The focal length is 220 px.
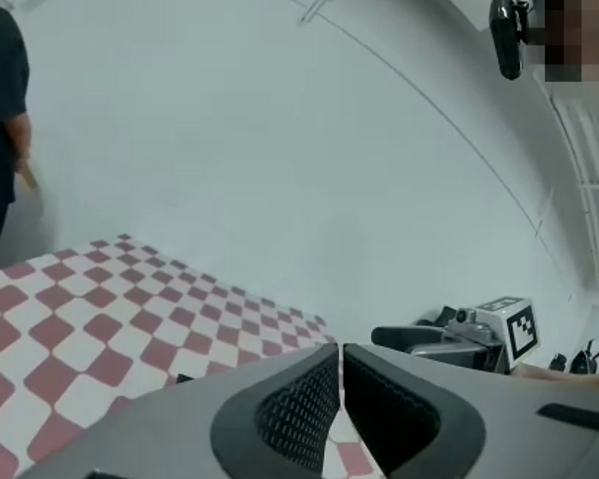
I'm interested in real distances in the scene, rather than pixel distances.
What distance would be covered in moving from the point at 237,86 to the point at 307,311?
1.094m

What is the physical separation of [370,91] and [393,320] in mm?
1286

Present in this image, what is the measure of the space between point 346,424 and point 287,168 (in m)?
0.927

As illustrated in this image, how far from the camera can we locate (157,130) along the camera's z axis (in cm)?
83.0

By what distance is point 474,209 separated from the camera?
1.174 m

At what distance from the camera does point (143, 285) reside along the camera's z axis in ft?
2.061

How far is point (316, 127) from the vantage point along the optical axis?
936mm

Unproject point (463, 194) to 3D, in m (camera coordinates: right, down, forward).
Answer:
(1.030, -0.284, 1.137)

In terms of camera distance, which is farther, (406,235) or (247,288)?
(406,235)

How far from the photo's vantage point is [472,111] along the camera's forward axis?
1057mm

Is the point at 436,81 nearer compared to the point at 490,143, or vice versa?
the point at 436,81

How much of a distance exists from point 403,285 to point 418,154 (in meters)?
0.755

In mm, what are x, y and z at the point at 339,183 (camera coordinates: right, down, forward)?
(184, -265, 996)

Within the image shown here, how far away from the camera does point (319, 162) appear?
965mm

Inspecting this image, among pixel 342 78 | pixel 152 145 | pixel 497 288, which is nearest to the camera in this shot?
pixel 152 145

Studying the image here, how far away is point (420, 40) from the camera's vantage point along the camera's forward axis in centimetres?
92.3

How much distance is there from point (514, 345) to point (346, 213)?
0.904m

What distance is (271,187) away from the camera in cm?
95.1

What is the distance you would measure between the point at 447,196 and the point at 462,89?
0.759 metres

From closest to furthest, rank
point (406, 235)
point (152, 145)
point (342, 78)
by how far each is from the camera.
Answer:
point (152, 145) < point (342, 78) < point (406, 235)

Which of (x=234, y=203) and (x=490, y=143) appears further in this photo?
(x=490, y=143)

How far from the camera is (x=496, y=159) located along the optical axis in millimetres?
1149

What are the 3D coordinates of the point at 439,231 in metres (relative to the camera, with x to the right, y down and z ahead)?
(0.823, -0.045, 1.142)
